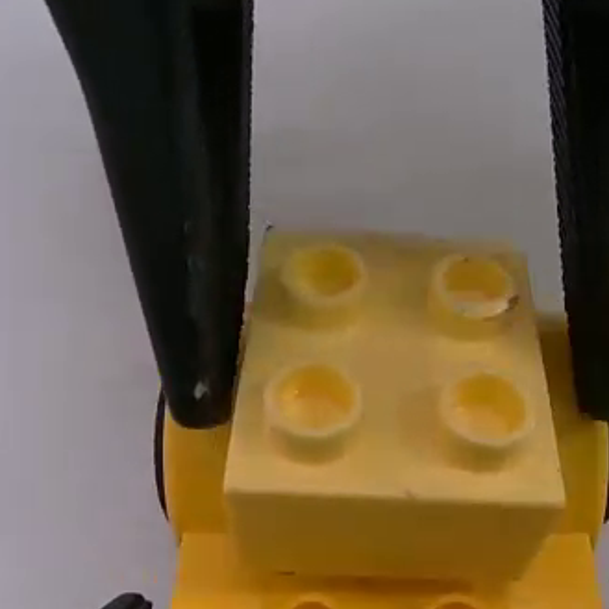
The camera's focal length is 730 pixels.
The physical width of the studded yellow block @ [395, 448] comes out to 32 mm.
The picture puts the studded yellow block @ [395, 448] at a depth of 73 mm.
